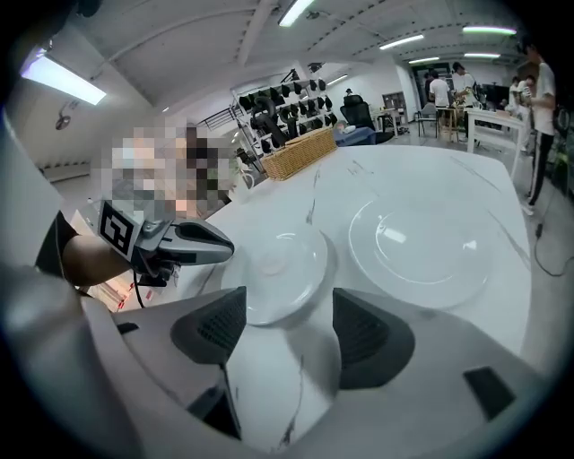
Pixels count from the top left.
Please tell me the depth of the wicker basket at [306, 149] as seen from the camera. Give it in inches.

17.9 in or so.

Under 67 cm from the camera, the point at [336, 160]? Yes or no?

yes

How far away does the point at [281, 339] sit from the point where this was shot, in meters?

It's 0.103 m away.

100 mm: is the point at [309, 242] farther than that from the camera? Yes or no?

yes

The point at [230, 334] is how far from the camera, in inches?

About 2.5 in from the camera.

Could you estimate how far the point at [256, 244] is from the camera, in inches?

Maybe 9.3 in.

